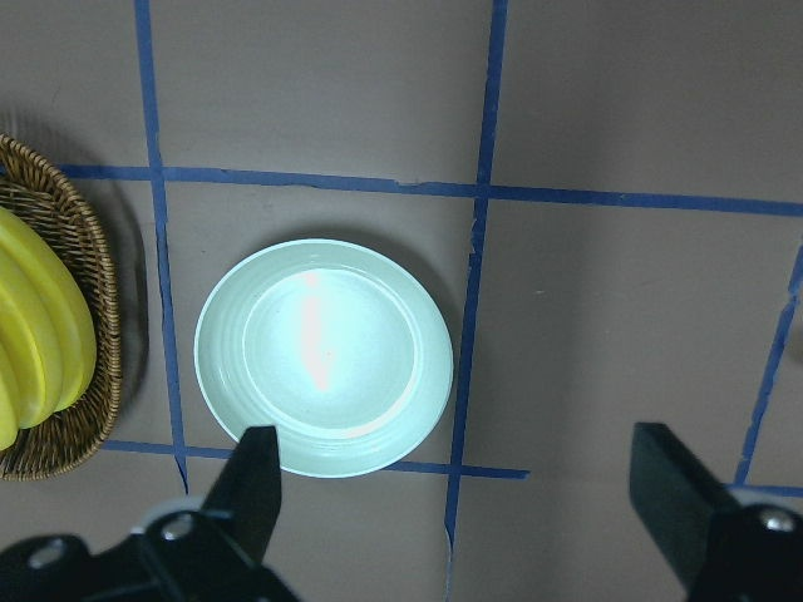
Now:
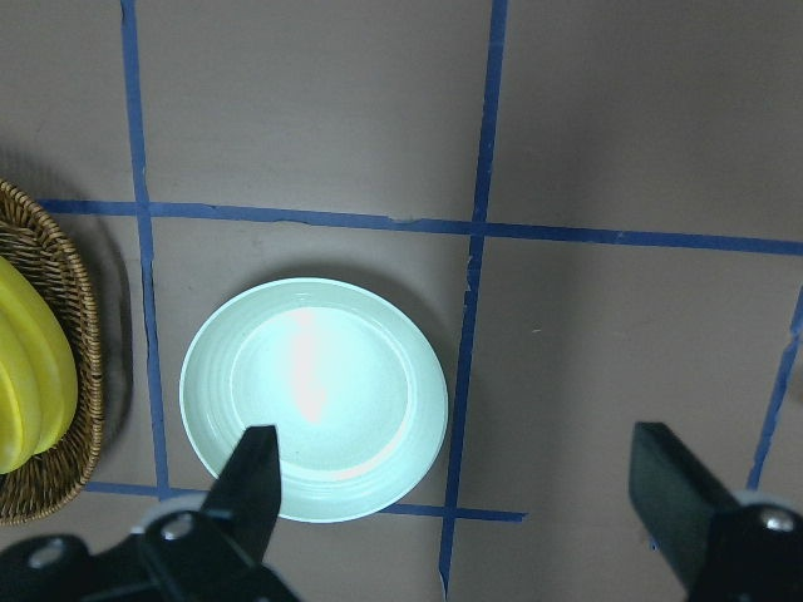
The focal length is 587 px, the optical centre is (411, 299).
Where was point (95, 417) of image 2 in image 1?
[114, 374]
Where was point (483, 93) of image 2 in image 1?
[487, 56]
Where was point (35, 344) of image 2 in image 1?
[56, 304]
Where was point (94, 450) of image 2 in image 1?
[113, 408]
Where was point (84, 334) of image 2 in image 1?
[102, 294]
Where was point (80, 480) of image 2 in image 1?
[100, 437]
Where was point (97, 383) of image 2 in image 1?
[115, 342]
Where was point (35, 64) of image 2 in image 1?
[51, 31]
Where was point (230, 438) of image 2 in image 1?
[243, 398]
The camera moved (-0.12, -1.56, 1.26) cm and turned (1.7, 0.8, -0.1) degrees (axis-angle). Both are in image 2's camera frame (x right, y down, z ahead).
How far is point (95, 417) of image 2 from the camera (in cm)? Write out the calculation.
In image 1: (114, 374)
Lens distortion: small
Corrected for the turn = (114, 374) rotated by (-1.7, -0.8, 0.1) degrees = (102, 392)
Parallax in y = 392 - 417 = -25 px
Pixels from centre = 392 - 299 = 93 px
Depth = (focal length * move down - pixels from centre * move ahead) / parallax = (587 * (-1.56) - 93 * 1.26) / (-25) = (-915.72 - 117.18) / (-25) = -1032.9 / (-25) = 41.3 cm
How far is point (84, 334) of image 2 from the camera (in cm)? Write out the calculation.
In image 1: (102, 294)
Lens distortion: small
Corrected for the turn = (102, 294) rotated by (-1.7, -0.8, 0.1) degrees = (91, 311)
Parallax in y = 311 - 334 = -23 px
Pixels from centre = 311 - 299 = 12 px
Depth = (focal length * move down - pixels from centre * move ahead) / parallax = (587 * (-1.56) - 12 * 1.26) / (-23) = (-915.72 - 15.12) / (-23) = -930.84 / (-23) = 40.5 cm
